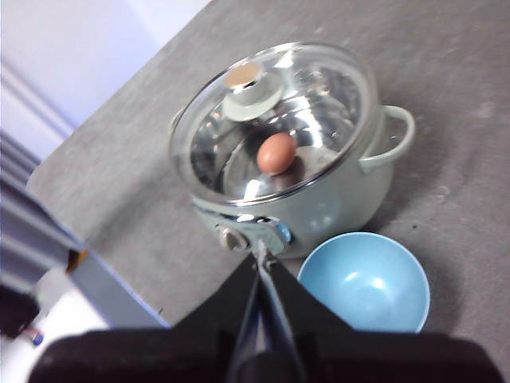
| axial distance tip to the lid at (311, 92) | 0.35 m |
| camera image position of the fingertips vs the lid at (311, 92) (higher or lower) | lower |
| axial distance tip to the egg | 0.30 m |
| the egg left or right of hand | right |
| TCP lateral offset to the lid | 0.06 m to the right |
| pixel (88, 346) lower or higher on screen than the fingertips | lower |
